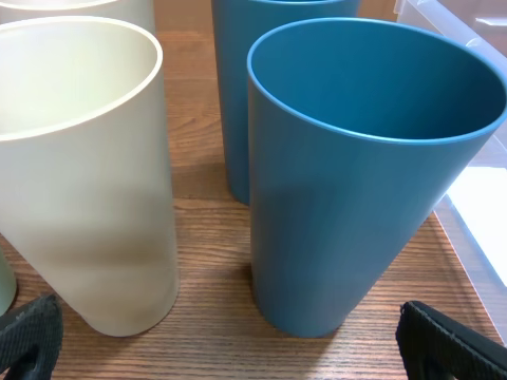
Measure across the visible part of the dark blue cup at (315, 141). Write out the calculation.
Physical size ≈ 8.2 cm
Opposite edges: (249, 89), (419, 224)
Size in the image = √((419 - 249)² + (224 - 89)²) = 217 px
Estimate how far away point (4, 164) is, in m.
0.10
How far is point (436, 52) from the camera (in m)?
0.14
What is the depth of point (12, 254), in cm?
26.0
